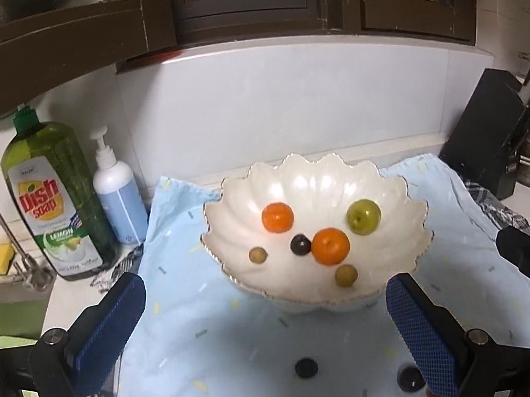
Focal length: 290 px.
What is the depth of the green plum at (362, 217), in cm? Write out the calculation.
Physical size ≈ 4.9 cm
Endpoints: (355, 233), (371, 200)
Apparent size = √((371 - 355)² + (233 - 200)²) = 37 px
Distance = focal length × physical size / apparent size = 290 × 4.9 / 37 = 38.4 cm
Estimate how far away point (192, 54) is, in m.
0.36
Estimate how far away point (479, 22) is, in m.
0.48
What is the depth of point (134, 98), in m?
0.36
